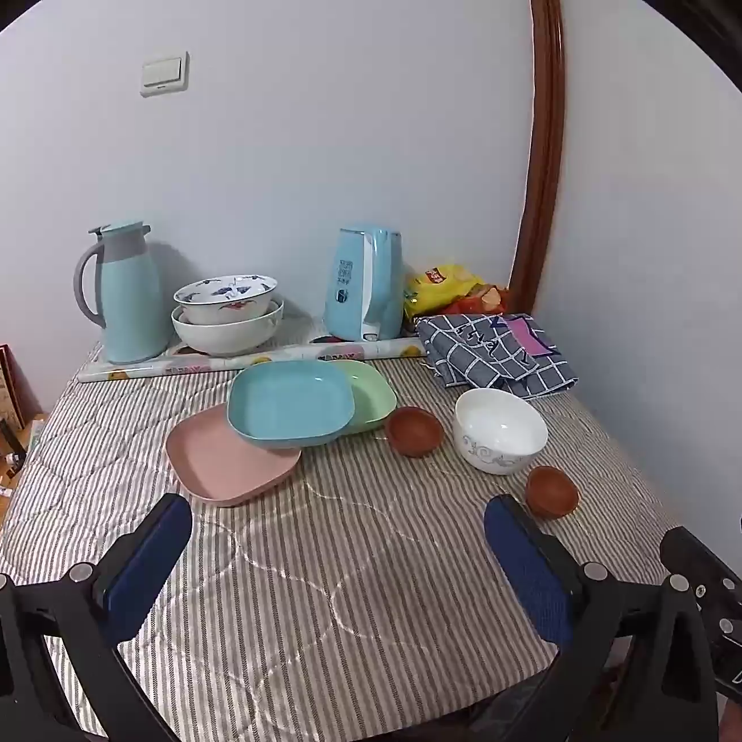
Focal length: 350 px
How far away from the viewer does the green plate at <374, 398> sit? I need it in centimeters. A rough figure will do. Tell me briefly.
Answer: The camera is 49 cm from the green plate at <374, 398>.
Which of these is closer to the viewer: the blue kettle at <365, 292> or the pink plate at <222, 470>? Tell me briefly.
Answer: The pink plate is closer.
The blue kettle at <365, 292> — how wide is it in reality? I need it in centimeters. A rough figure will do. Tell me briefly.
Answer: Just about 13 cm.
